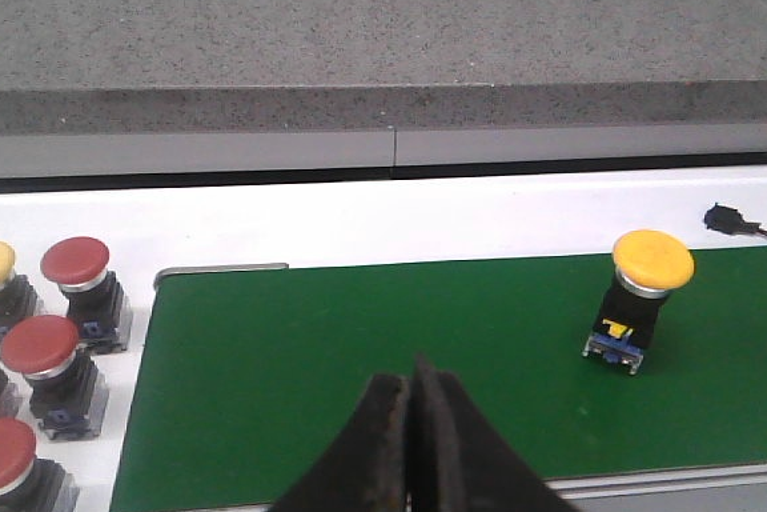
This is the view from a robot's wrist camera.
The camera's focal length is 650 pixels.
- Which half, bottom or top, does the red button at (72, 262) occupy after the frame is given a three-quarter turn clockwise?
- Bottom.
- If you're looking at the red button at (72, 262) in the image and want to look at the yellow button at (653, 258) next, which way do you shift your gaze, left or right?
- Right.
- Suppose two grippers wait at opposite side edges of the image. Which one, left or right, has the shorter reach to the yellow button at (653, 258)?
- Right.
